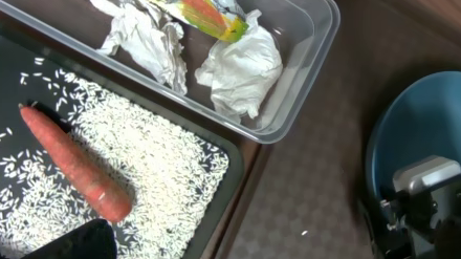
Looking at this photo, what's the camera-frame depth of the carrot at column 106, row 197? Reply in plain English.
The distance from the camera to the carrot at column 106, row 197 is 0.293 meters.
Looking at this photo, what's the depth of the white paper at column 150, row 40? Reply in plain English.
The distance from the camera to the white paper at column 150, row 40 is 0.296 meters.
